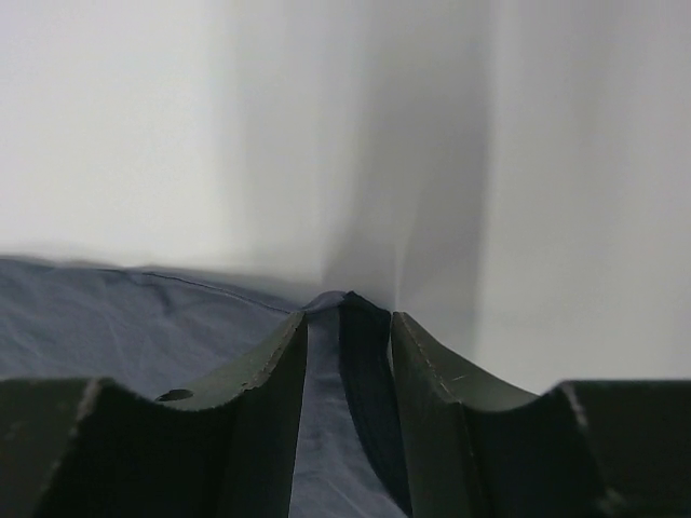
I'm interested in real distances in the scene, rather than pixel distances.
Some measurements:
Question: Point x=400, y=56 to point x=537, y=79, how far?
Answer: about 5.3 cm

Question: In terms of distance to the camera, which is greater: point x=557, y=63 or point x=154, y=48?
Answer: point x=154, y=48

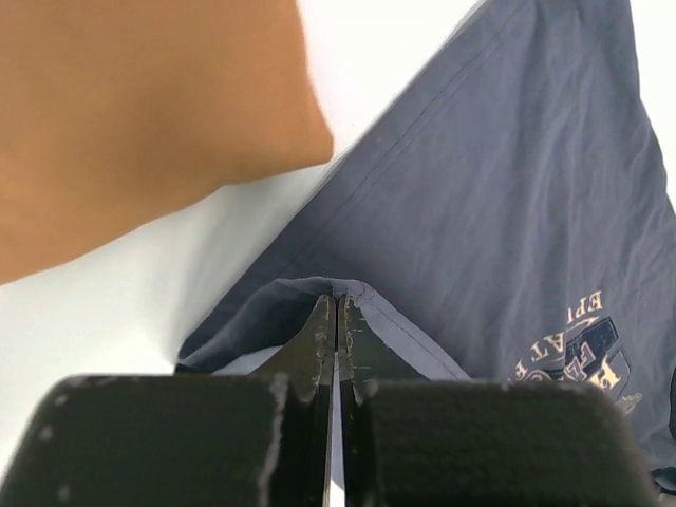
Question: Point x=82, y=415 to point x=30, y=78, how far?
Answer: about 15.2 cm

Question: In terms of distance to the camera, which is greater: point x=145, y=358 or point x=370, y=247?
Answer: point x=370, y=247

